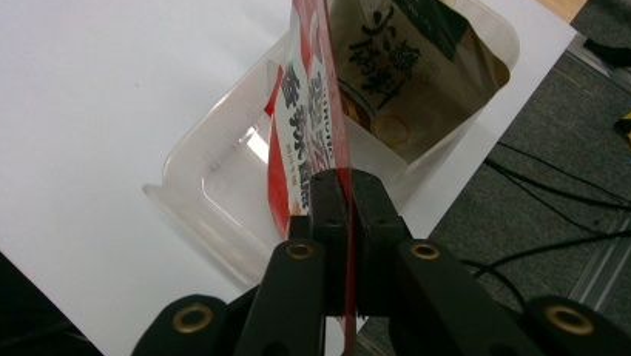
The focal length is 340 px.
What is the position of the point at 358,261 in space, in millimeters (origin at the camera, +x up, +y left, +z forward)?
(-20, -11, 82)

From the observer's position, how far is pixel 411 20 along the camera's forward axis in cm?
17.8

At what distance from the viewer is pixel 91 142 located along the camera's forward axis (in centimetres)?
28.1

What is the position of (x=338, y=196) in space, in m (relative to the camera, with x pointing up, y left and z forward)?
(-0.005, -0.007, 0.095)

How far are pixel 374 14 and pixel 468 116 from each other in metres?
0.08

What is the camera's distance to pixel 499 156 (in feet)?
3.21

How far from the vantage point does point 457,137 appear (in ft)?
0.67

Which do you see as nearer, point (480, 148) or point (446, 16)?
point (446, 16)

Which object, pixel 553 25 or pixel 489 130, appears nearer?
pixel 489 130

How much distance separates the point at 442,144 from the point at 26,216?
12.61 inches

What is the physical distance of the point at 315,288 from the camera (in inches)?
2.43

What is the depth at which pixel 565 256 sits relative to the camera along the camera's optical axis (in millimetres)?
923

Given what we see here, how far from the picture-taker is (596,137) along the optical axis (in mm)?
1009

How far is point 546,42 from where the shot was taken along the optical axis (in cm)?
32.8

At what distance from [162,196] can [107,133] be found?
0.08 m

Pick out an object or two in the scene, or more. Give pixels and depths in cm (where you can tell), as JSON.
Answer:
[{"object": "container", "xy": [218, 191], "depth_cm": 27.7}, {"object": "red packet", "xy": [313, 130]}, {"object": "brown packet", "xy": [403, 76], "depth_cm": 20.5}]

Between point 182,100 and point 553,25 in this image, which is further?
point 553,25

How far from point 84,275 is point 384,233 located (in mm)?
273
